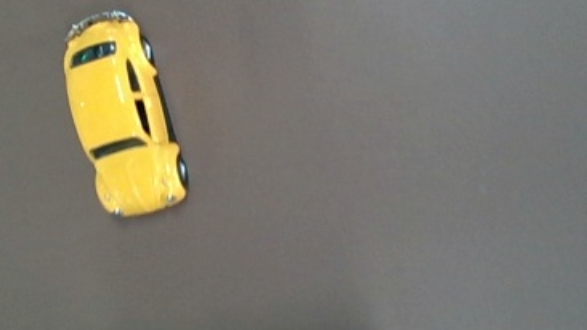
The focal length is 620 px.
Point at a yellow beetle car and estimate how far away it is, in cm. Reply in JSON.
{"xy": [114, 93], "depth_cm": 30.5}
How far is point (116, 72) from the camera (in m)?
0.306
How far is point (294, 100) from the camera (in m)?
0.331
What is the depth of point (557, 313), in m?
0.314
